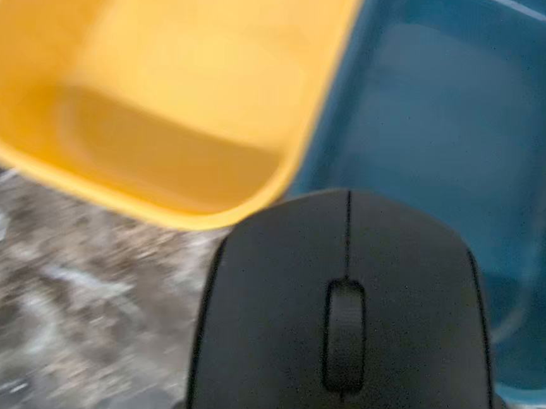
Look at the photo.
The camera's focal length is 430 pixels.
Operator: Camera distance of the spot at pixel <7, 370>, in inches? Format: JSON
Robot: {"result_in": 10.0}
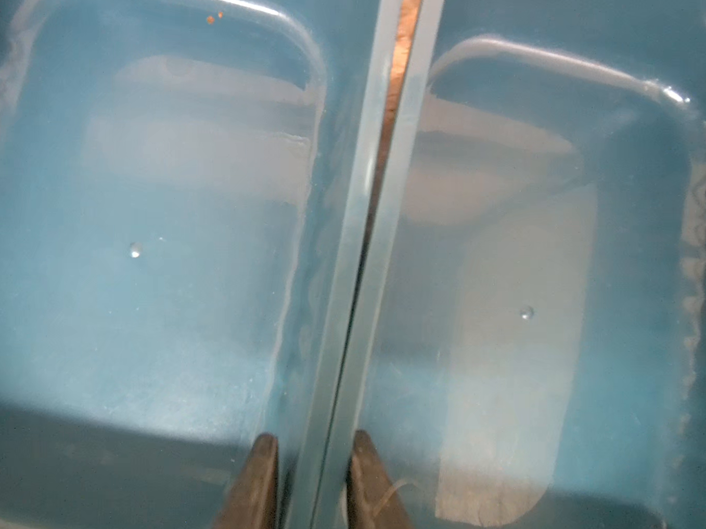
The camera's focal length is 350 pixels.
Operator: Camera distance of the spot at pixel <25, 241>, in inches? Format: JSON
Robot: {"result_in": 5.0}
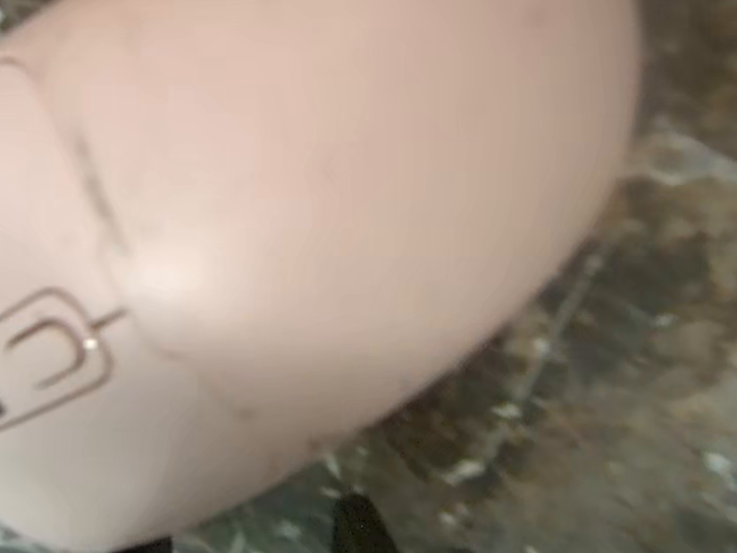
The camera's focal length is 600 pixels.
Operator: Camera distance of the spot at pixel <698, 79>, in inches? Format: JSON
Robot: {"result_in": 3.5}
